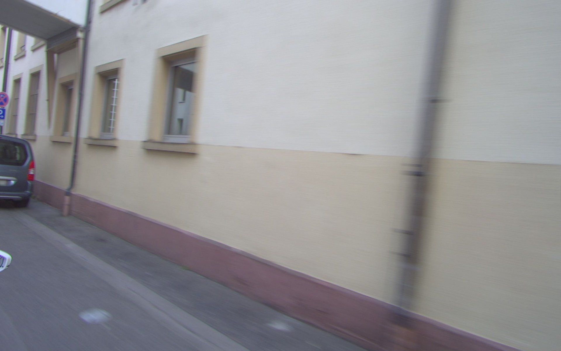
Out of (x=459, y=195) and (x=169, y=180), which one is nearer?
(x=459, y=195)

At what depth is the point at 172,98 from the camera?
5342 millimetres

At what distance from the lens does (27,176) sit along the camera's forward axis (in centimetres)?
733

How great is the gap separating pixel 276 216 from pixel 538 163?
241 cm

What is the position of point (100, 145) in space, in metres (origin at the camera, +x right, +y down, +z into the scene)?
(-3.99, -0.80, 6.36)

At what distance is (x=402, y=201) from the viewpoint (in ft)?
8.66

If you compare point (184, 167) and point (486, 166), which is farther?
point (184, 167)

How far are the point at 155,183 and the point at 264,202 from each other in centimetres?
247

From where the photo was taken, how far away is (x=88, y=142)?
6570 millimetres

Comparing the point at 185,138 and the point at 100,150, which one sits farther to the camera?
the point at 100,150

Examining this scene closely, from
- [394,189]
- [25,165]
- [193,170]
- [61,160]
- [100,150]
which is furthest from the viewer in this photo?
[61,160]

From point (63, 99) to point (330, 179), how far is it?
8.89m

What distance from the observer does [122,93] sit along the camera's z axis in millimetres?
5915

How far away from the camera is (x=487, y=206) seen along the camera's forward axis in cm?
226

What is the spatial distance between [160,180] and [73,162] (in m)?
3.65

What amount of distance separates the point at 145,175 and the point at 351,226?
13.1 feet

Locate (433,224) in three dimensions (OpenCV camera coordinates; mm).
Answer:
(1302, 338, 2472)

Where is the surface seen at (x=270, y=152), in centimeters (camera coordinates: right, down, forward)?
(-14, -36, 356)

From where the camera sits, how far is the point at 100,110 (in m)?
6.75

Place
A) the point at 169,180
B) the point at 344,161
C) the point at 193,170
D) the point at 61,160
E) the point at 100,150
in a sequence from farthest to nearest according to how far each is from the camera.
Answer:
1. the point at 61,160
2. the point at 100,150
3. the point at 169,180
4. the point at 193,170
5. the point at 344,161

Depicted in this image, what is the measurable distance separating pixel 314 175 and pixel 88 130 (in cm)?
623

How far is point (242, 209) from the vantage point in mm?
3789

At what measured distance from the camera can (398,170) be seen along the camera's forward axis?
2676 millimetres
